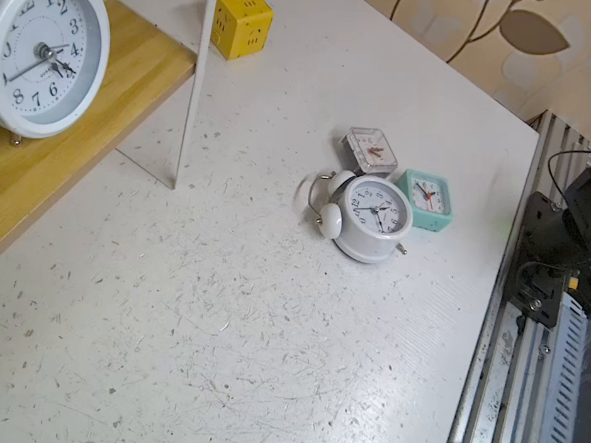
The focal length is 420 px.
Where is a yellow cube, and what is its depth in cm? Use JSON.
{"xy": [241, 12], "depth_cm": 50.8}
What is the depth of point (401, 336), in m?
0.442
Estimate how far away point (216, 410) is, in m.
0.355
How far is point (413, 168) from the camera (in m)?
0.565
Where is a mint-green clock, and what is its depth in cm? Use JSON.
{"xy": [425, 187], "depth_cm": 51.6}
